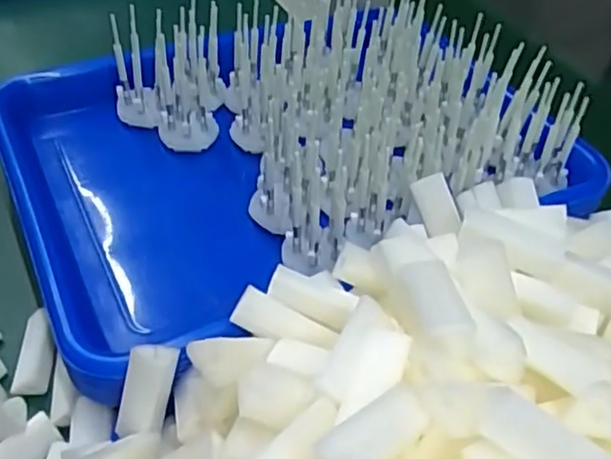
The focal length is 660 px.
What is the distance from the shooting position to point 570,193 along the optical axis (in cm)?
39.4

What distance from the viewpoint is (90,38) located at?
61.5 cm

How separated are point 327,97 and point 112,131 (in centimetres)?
14.8

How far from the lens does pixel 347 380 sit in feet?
0.797

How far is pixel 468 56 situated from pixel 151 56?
0.713ft

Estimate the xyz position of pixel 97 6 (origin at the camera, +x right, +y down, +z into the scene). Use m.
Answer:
(-0.202, -0.215, 0.627)

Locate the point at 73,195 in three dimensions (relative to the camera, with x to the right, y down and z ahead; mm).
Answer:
(-140, -21, 391)

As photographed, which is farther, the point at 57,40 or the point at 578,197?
the point at 57,40

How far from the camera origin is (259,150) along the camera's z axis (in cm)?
43.2

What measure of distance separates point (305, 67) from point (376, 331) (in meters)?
0.243

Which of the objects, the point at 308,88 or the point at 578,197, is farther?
the point at 308,88

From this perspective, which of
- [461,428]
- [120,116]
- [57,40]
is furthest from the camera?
[57,40]

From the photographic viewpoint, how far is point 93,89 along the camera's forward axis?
0.444 metres

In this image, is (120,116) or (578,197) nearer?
(578,197)

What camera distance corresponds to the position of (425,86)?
44.5cm

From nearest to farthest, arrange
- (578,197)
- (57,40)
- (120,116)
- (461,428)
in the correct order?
(461,428) < (578,197) < (120,116) < (57,40)

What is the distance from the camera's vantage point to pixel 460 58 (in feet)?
1.446

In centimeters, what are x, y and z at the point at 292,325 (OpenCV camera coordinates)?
(-0.6, 4.1, 28.1)

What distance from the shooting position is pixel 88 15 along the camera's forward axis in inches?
24.55

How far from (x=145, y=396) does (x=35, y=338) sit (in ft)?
0.342

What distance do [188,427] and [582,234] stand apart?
220 millimetres

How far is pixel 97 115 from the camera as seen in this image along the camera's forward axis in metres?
0.444

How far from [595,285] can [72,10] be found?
53.7 cm
